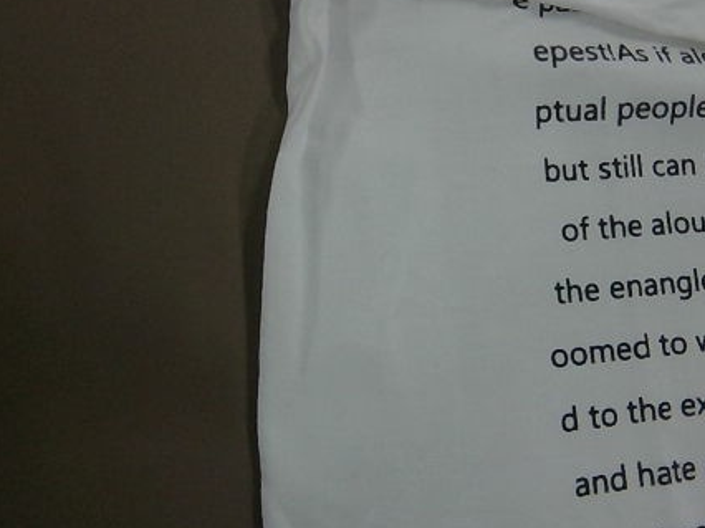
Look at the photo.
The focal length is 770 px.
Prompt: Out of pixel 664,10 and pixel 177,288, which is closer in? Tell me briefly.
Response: Pixel 177,288, it seems.

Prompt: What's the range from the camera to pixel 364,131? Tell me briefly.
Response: That's 10.6 in.

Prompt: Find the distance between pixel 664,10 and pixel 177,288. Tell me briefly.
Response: It's about 8.6 in.

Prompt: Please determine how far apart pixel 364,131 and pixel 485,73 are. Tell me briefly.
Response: Looks like 2.1 in.

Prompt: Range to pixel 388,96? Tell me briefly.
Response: It's about 10.8 in away.

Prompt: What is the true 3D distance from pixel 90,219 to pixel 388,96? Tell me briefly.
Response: I'd say 4.3 in.

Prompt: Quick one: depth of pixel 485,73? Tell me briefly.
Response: Close to 11.1 in.

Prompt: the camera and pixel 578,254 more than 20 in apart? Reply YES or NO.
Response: NO

